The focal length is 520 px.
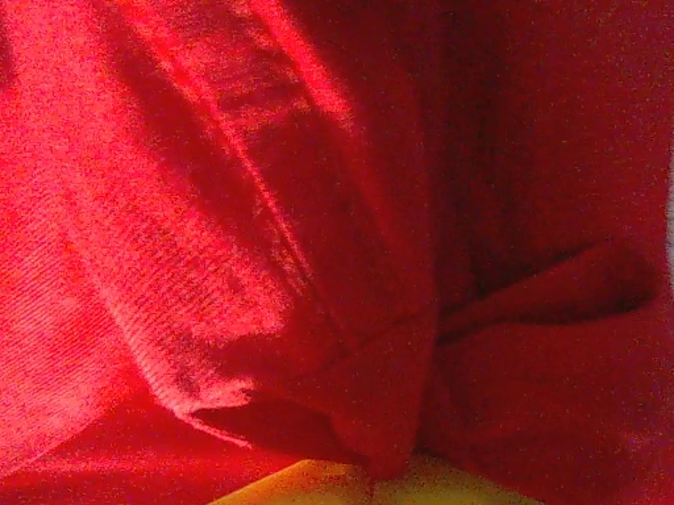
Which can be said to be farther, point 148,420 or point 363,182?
point 148,420

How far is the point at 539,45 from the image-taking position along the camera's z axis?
8.0 cm

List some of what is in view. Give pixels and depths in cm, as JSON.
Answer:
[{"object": "red t-shirt", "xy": [273, 220], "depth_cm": 8.1}]

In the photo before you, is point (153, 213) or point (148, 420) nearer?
point (153, 213)

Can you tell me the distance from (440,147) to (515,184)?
0.046ft

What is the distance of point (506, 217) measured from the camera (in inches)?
3.41

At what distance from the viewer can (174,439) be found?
107 millimetres

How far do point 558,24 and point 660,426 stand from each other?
0.237 feet

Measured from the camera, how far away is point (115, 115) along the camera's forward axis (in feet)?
0.28

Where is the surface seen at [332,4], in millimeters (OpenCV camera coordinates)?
(-1, -37, 79)

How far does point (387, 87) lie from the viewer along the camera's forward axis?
80 mm

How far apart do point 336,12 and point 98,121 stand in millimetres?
43

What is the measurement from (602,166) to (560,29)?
0.073 feet

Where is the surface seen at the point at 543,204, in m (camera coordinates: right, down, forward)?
(0.034, -0.008, 0.084)

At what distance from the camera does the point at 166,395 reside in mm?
87

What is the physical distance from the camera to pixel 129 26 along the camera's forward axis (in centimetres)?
8.5

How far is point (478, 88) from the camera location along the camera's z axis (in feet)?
0.28
